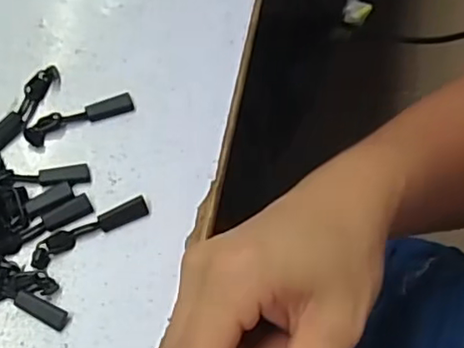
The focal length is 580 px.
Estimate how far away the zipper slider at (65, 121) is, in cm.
29.0
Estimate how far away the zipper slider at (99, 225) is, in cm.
26.9
